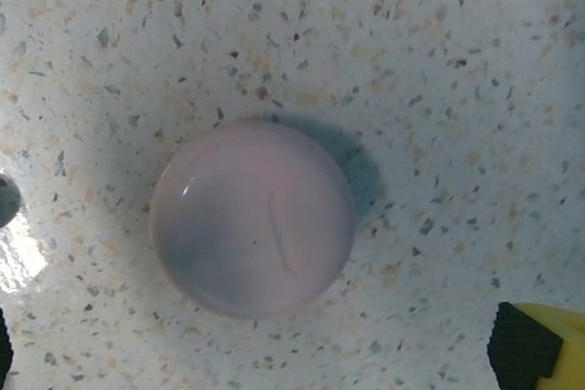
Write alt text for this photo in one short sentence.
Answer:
A glossy, round, pale pink object sits on a speckled light surface, with a yellow and black item at the lower right.
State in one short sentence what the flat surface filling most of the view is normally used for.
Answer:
It looks like a countertop or tabletop, normally used for setting things down and working on.
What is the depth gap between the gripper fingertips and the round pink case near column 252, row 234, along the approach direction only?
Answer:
That'd be 0.029 m.
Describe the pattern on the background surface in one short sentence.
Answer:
It is pale with scattered tan, grey and dark flecks, like terrazzo.
